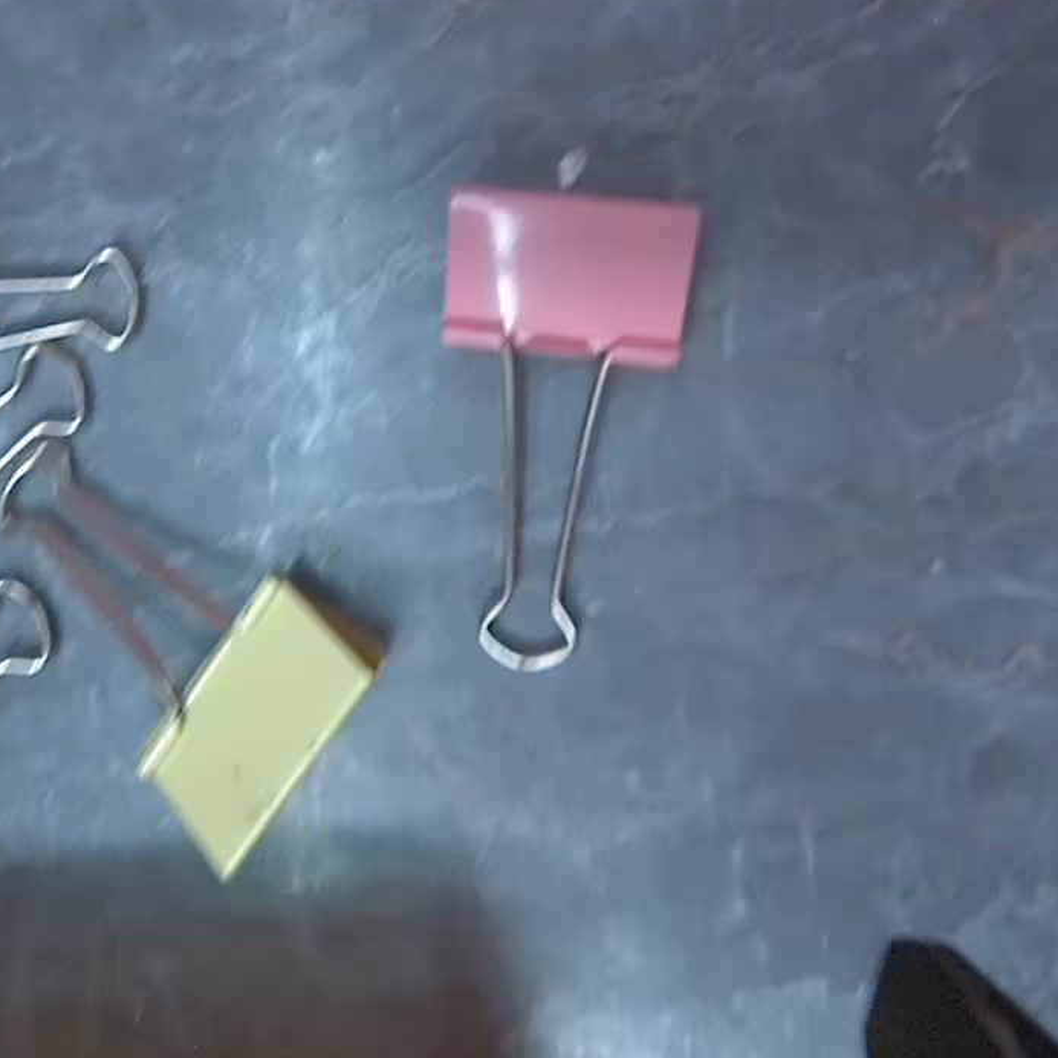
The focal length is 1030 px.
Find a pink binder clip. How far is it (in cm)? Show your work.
Location: (564, 271)
Opposite edges: (537, 670), (577, 194)
Span in the image = √((577 − 537)² + (670 − 194)²) = 478 px
Physical span ≈ 9.7 cm
Depth = focal length × physical span / span in the image = 1030 × 9.7 / 478 = 20.9 cm
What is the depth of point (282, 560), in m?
0.240
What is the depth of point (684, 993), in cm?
22.5
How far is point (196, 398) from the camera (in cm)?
24.3
